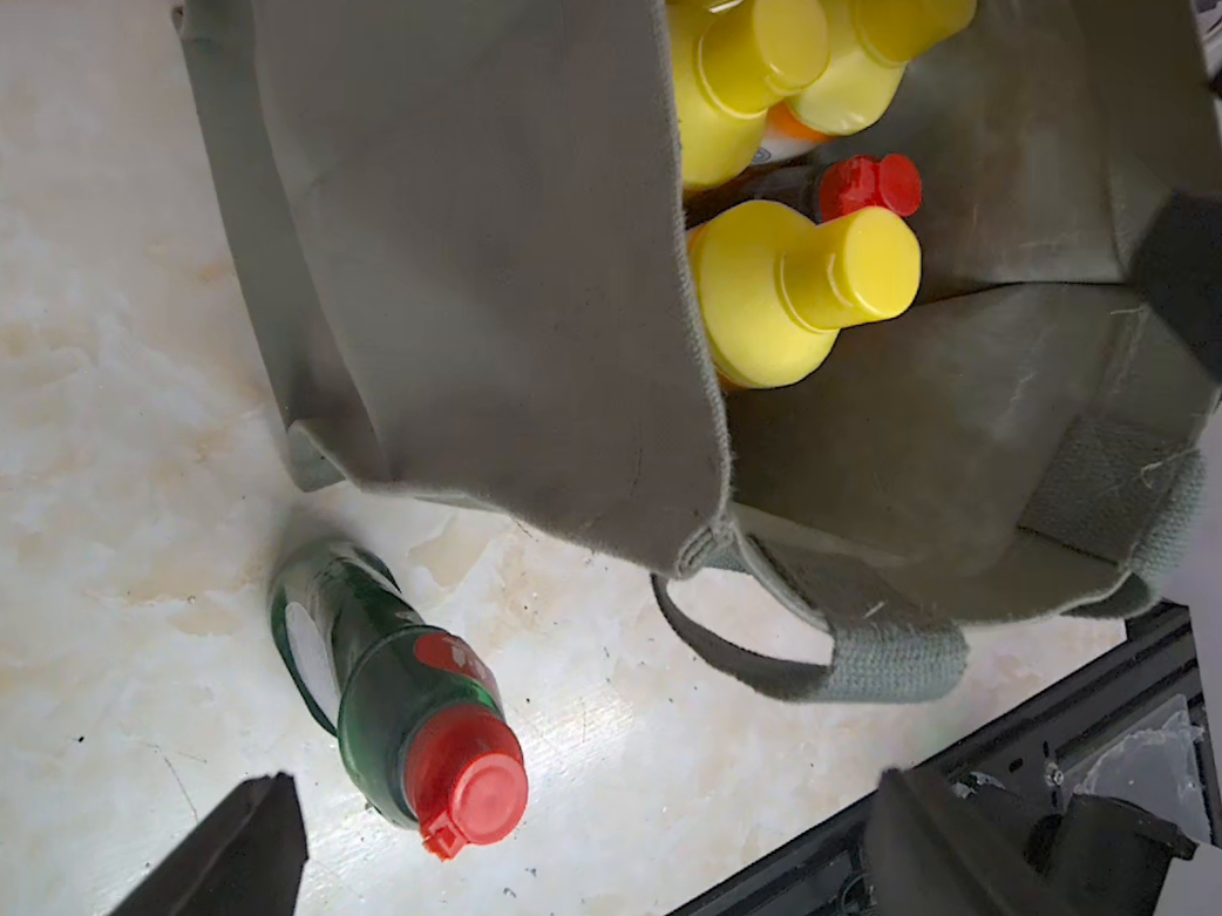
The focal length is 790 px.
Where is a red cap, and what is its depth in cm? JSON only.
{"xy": [472, 780], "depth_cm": 19.3}
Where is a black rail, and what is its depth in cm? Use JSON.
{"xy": [787, 911], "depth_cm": 48.3}
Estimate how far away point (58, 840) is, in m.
0.319
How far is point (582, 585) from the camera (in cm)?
43.5
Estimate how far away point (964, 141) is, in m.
0.271
